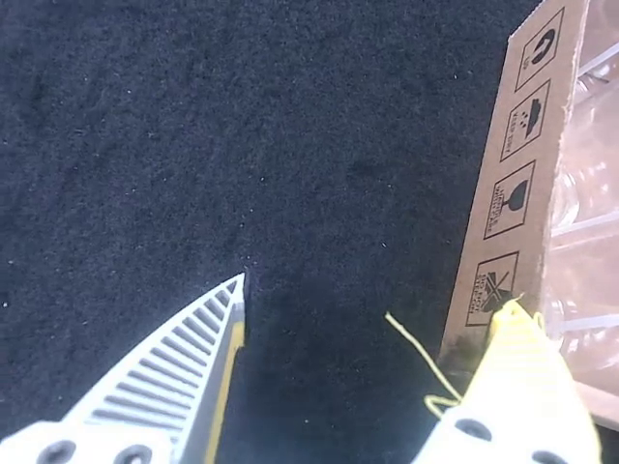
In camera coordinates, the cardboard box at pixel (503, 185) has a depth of 15.9 centimetres.
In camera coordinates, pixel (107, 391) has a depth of 8.8 centimetres.
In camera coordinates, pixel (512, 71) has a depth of 18.6 centimetres.
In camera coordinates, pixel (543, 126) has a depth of 14.7 centimetres.
